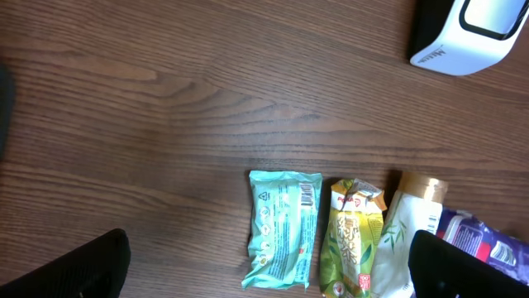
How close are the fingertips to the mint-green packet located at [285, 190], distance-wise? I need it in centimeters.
19.5 centimeters
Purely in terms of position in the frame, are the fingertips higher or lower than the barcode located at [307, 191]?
lower
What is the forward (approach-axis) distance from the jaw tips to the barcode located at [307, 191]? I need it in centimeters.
17.4 centimeters
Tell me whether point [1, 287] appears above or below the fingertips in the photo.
below
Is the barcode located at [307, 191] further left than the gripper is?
nope
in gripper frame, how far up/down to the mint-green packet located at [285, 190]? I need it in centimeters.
down by 9.4 centimeters
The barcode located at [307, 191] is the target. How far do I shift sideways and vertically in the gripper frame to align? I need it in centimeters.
right by 4.6 centimeters and down by 9.8 centimeters
